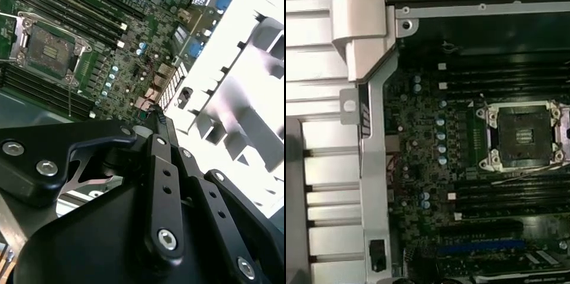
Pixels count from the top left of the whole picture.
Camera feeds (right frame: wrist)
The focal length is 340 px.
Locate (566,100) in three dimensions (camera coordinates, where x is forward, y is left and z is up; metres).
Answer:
(0.380, -0.152, 0.046)

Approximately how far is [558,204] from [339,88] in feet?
0.891

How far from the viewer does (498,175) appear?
372mm

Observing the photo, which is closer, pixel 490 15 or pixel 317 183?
pixel 490 15

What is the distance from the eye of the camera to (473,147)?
0.369 m

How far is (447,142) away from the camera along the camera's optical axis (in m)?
0.365

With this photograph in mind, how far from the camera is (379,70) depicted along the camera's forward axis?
0.734ft

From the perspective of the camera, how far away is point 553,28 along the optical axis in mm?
274

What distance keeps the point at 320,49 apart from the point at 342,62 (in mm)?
29

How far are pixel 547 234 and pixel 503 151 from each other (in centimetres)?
10.2

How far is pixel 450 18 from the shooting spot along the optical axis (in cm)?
22.0

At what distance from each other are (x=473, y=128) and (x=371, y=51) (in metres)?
0.184

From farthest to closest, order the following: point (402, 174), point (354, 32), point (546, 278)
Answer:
point (402, 174) > point (546, 278) > point (354, 32)

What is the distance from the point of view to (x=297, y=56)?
366mm

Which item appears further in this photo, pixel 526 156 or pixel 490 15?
pixel 526 156

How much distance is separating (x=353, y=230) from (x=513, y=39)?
260 mm

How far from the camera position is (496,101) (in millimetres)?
371

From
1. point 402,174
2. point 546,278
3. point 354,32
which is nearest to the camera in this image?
point 354,32

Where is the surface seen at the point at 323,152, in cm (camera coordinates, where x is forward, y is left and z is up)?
(37.1, 11.8, -1.2)

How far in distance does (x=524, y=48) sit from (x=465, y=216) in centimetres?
18.8

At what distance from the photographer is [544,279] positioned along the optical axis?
306 mm

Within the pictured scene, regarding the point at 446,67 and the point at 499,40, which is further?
the point at 446,67

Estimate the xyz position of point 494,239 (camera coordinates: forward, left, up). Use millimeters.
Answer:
(372, -71, -105)
